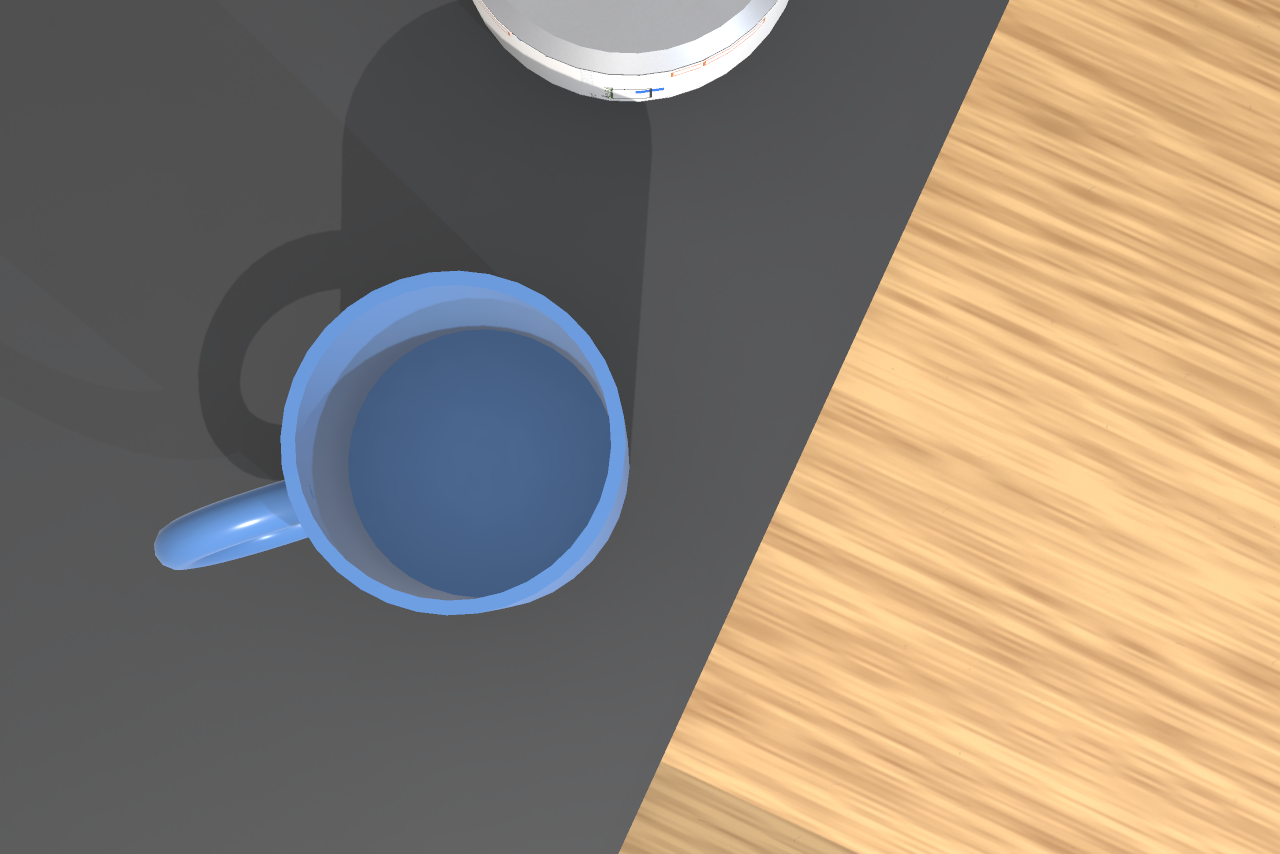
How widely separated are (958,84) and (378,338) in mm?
159

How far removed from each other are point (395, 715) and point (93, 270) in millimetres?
132

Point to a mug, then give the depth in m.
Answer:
[437, 451], 0.496 m

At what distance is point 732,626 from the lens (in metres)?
0.931

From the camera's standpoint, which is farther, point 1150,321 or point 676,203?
point 1150,321

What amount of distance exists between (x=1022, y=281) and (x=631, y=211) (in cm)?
47.4

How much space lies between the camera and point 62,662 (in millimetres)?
496

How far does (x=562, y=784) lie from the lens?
1.619 feet

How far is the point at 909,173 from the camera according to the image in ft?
1.654

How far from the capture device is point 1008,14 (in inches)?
37.47

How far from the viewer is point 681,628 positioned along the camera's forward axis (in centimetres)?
49.6

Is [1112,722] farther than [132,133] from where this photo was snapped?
Yes

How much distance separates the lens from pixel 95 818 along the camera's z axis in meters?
0.493

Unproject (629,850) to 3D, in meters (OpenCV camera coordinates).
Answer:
(-0.005, 0.191, 0.924)

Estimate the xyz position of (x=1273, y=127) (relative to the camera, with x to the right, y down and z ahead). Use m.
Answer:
(0.293, -0.139, 0.947)

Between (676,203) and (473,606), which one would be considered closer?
(473,606)

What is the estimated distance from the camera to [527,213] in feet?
1.653

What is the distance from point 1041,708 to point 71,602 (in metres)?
0.543
